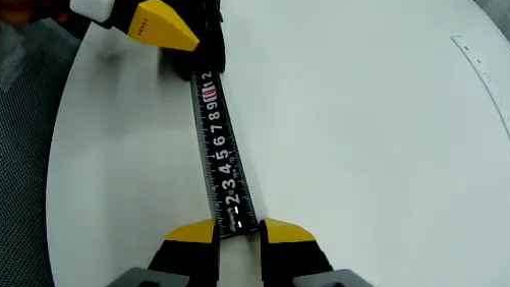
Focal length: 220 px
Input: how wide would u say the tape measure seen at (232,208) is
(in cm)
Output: Somewhere near 2.4 cm.
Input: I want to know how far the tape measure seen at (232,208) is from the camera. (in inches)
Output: It's 4.7 in away.
